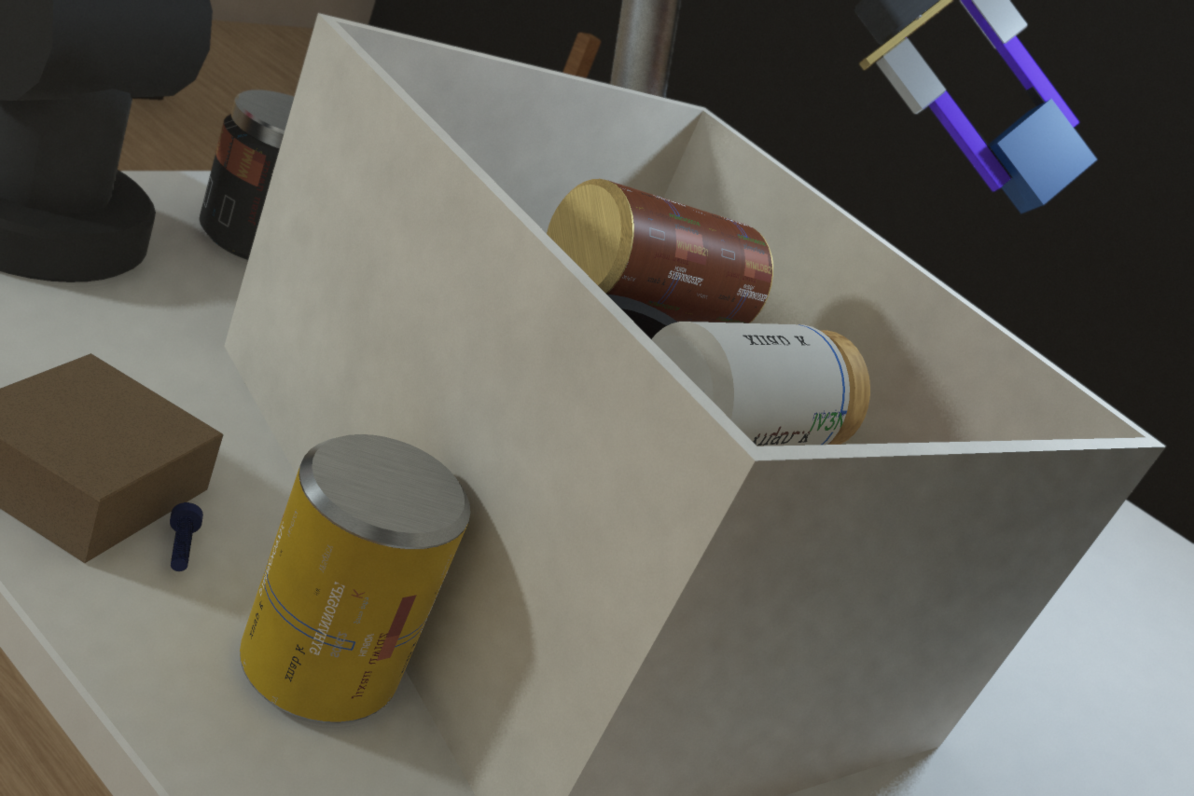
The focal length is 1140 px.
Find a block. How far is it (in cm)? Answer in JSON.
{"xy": [1040, 156], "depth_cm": 79.5}
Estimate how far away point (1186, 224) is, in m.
3.11
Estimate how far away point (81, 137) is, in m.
0.69
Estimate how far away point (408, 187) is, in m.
0.55
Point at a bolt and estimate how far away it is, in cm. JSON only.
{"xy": [184, 529], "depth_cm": 55.4}
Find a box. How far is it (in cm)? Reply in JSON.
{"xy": [97, 455], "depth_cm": 53.3}
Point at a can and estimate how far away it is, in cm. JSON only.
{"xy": [664, 253], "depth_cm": 58.6}
